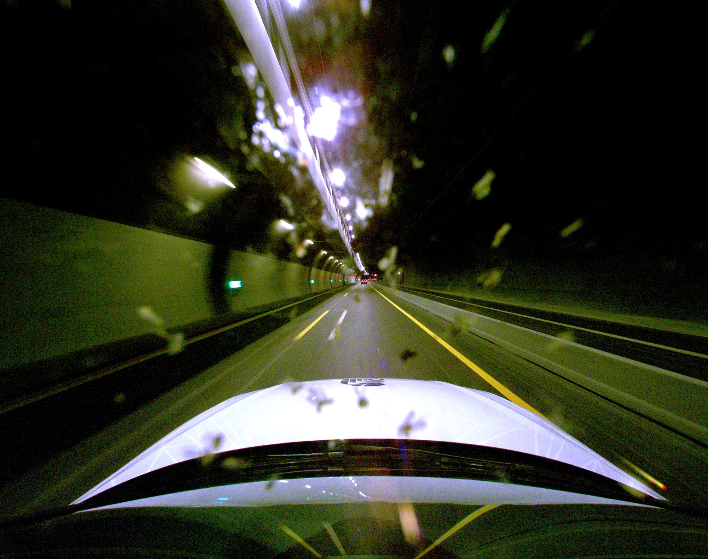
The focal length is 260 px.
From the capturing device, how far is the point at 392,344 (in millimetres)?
6233

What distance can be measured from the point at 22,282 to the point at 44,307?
0.59m

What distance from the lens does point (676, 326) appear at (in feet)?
24.7

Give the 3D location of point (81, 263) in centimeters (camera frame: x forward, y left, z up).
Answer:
(606, 634, 32)

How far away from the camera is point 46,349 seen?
5.22m

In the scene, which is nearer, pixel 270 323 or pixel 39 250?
pixel 39 250

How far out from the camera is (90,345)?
6000 millimetres

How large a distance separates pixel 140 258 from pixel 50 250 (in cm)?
222

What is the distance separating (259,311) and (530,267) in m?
16.0

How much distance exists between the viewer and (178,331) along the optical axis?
7.96m

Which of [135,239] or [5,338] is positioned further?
[135,239]

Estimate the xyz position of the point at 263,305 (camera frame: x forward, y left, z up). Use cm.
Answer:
(1592, 570, -163)

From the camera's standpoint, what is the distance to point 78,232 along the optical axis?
19.3 feet

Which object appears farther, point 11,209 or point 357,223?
point 357,223

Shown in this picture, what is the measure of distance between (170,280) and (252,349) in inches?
203

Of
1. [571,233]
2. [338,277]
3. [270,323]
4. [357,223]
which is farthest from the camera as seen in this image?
[338,277]

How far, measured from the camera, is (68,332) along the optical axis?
5.67 metres

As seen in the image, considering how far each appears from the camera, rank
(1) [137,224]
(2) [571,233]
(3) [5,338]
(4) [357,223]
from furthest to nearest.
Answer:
(4) [357,223], (2) [571,233], (1) [137,224], (3) [5,338]

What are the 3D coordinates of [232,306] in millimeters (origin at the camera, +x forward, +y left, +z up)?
(12712, 6071, -1351)

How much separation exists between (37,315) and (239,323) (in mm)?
4865

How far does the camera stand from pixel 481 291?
75.0 feet

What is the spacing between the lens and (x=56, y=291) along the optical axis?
220 inches

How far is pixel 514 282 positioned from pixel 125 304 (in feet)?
66.2
